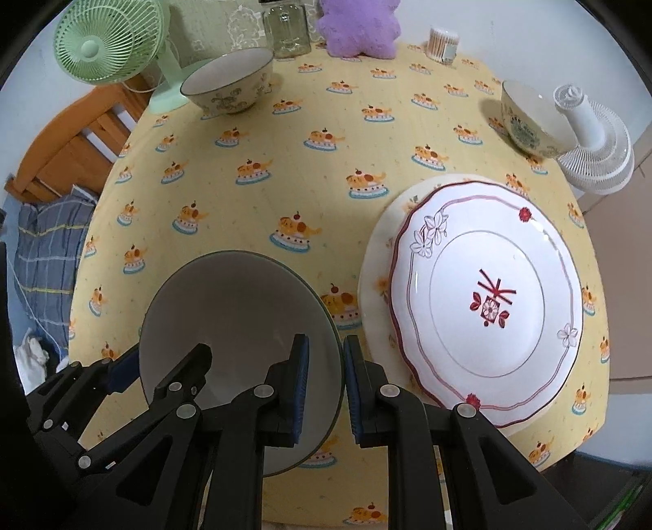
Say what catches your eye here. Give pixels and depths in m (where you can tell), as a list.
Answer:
- smaller bowl (529, 118)
- glass jar (287, 30)
- yellow printed tablecloth (285, 171): 0.232 m
- cream plate (376, 285): 0.151 m
- purple plush (359, 29)
- patterned bowl (228, 83)

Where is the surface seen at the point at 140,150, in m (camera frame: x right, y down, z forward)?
(-0.287, -0.202, 0.275)

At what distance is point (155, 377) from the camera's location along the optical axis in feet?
0.389

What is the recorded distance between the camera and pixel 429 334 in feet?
0.476

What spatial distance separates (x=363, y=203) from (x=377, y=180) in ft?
0.101

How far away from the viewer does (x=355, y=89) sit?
268 mm

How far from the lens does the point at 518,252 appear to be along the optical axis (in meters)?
0.164

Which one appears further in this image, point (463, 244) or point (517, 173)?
point (517, 173)

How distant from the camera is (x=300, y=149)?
240 millimetres

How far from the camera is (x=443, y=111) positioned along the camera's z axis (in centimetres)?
24.9

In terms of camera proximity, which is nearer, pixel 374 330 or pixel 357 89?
pixel 374 330

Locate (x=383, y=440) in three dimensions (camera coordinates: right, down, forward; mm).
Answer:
(19, 51, 66)

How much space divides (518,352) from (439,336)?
0.240 feet

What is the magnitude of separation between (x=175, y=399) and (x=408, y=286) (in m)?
0.134

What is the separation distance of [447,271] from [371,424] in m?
0.134

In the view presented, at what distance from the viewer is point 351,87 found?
0.882 feet

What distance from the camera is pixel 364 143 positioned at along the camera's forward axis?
23.6 centimetres

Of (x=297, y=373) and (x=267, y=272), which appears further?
(x=267, y=272)
